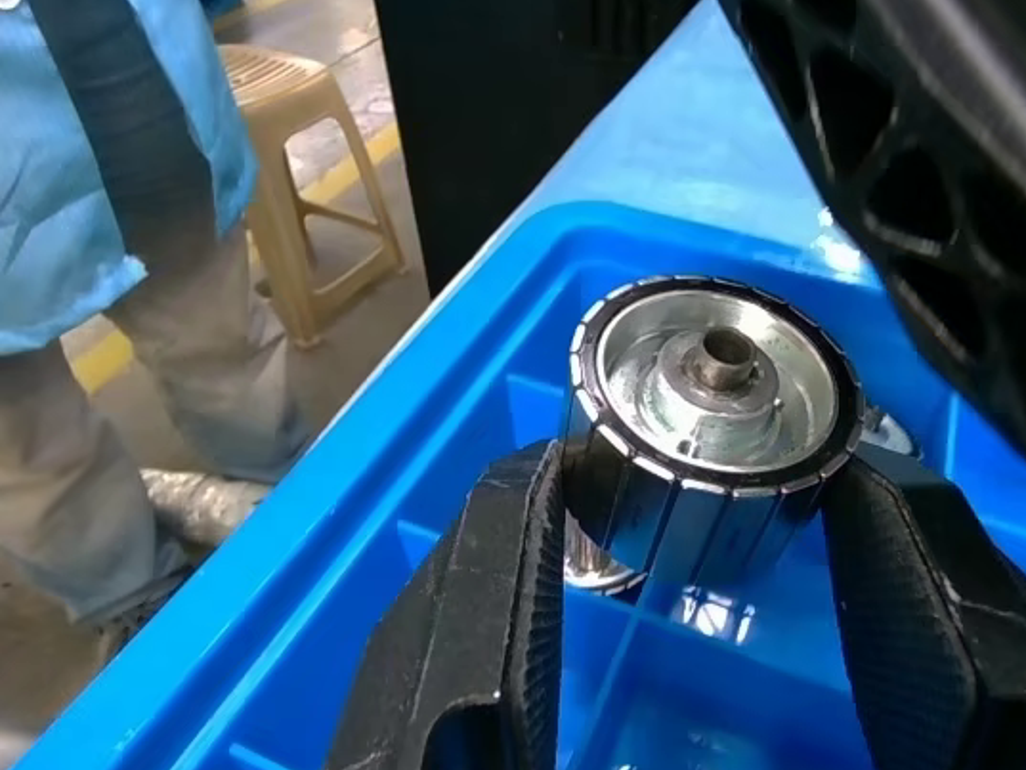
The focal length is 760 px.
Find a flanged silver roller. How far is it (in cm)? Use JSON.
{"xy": [715, 402], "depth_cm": 8.5}
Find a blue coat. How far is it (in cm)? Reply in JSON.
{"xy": [65, 266], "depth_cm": 58.3}
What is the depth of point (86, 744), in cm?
9.9
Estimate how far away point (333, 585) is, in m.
0.127
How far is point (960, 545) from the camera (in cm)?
7.0
